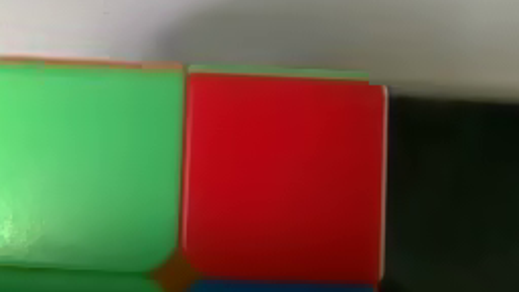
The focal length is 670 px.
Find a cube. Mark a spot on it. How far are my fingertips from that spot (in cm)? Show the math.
Where the fingertips would meet: pixel (172, 271), depth ~ 9.9 cm
Cube: pixel (284, 144), depth ~ 8.1 cm
Forward = object depth - fingertip depth = 8.1 - 9.9 = -1.8 cm
Right of the fingertips ~ 1.4 cm
Down from the fingertips ~ -2.1 cm
Distance = sqrt(forward**2 + right**2 + down**2) = sqrt((-1.8)**2 + 1.4**2 + (-2.1)**2) = 3.1 cm
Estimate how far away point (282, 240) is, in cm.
8.0
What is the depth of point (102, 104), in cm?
8.1
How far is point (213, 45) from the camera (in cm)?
17.4
